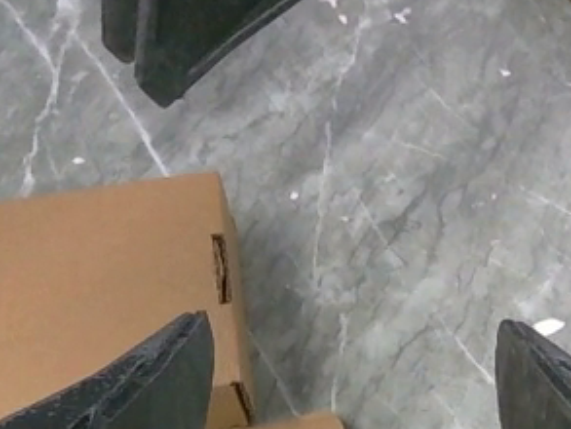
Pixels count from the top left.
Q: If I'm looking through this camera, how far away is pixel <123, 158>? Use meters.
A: The z-distance from the camera to pixel <123, 158> is 0.385 metres.
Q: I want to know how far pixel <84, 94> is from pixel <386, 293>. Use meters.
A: The Euclidean distance from pixel <84, 94> to pixel <386, 293> measures 0.191 metres.
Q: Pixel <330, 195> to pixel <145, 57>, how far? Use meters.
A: The direct distance between pixel <330, 195> and pixel <145, 57> works out to 0.151 metres.
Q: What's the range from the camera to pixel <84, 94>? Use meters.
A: Measured from the camera, pixel <84, 94> is 0.408 metres away.
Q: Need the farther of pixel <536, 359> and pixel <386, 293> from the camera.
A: Between pixel <386, 293> and pixel <536, 359>, the one that lies farther from the camera is pixel <386, 293>.
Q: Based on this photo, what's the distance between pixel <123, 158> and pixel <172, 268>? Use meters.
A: The distance separating pixel <123, 158> and pixel <172, 268> is roughly 0.110 metres.
